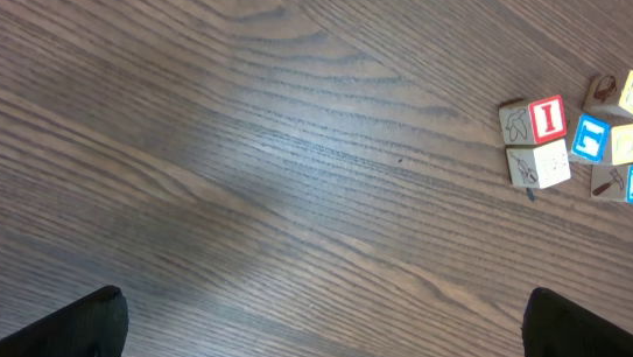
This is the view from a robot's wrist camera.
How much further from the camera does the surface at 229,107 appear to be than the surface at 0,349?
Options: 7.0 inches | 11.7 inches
7.0 inches
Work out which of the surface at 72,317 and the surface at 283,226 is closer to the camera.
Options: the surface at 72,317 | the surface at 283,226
the surface at 72,317
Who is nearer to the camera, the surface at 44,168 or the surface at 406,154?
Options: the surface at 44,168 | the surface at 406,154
the surface at 44,168
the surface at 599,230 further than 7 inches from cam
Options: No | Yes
Yes
